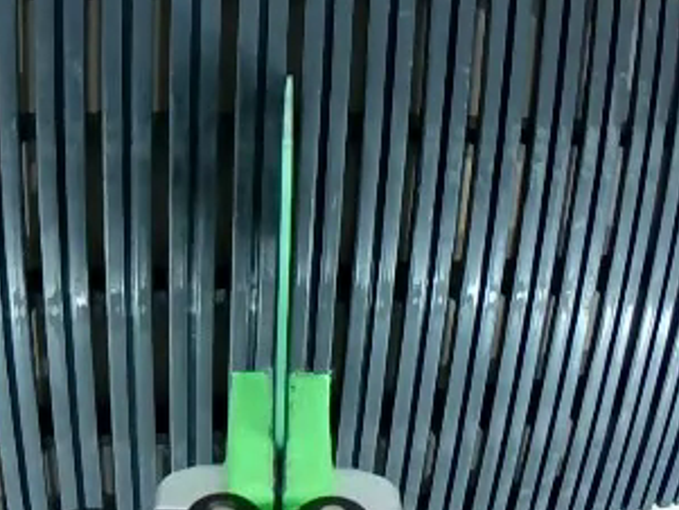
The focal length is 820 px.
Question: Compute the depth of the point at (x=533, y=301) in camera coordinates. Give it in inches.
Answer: 9.0 in

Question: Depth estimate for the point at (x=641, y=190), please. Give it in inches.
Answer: 8.9 in

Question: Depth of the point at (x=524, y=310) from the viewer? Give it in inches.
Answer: 9.0 in

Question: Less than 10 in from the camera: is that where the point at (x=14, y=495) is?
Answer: yes

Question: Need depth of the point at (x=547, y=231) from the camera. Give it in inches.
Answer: 8.7 in

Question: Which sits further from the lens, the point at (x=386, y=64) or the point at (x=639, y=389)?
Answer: the point at (x=639, y=389)

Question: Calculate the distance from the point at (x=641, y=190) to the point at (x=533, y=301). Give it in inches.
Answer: 1.8 in

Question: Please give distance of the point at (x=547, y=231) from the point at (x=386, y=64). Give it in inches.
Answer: 2.6 in

